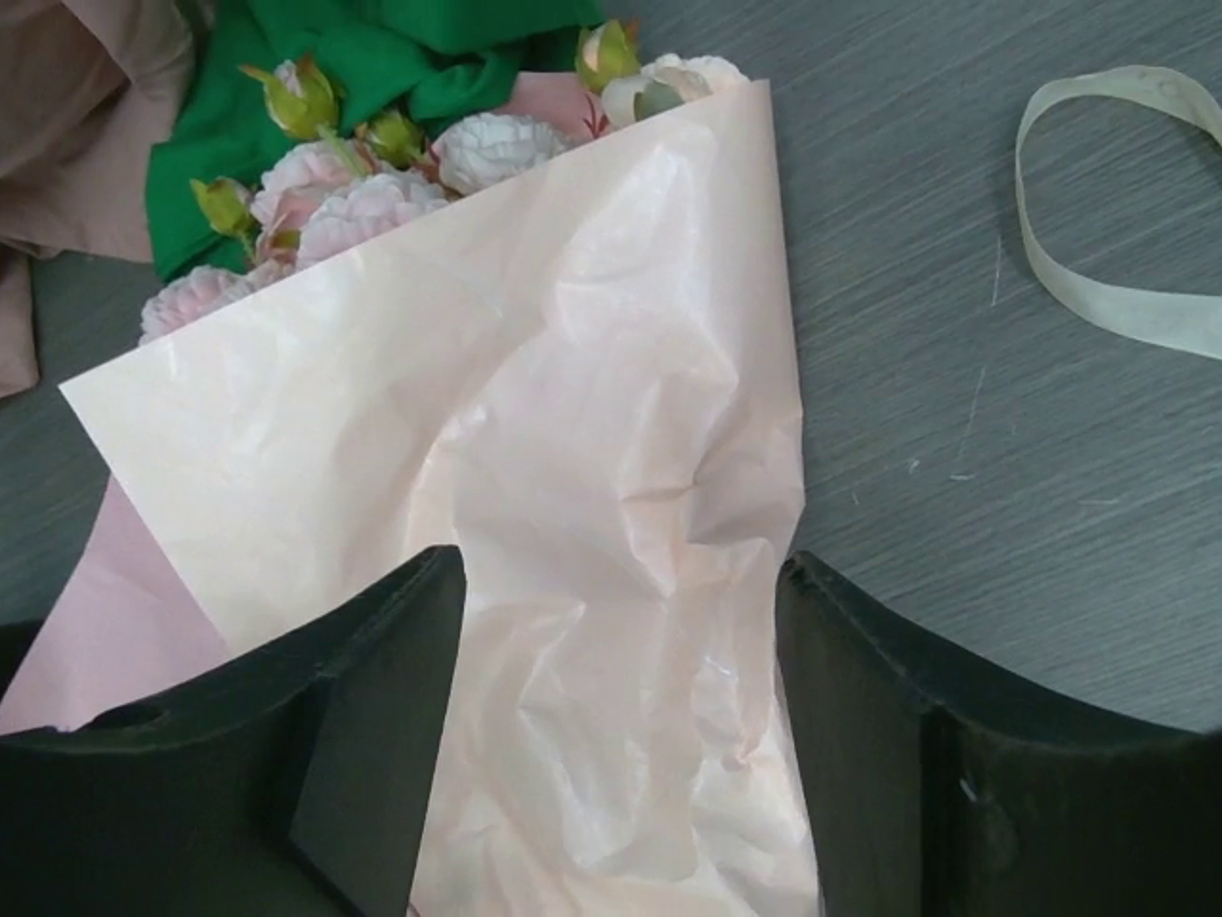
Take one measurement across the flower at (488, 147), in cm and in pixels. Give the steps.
True size: about 4.7 cm
Endpoints: (439, 169), (542, 124)
Size in the image = sqrt((542 - 439)^2 + (169 - 124)^2) = 112 px
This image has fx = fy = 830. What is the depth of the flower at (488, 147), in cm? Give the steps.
Distance from the camera = focal length * true size / size in the image = 830 * 4.7 / 112 = 34.8 cm
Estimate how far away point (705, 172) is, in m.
0.29
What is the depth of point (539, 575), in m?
0.30
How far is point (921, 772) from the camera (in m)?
0.08
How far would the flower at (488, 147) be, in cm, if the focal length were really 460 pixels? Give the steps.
Distance from the camera = focal length * true size / size in the image = 460 * 4.7 / 112 = 19.3 cm
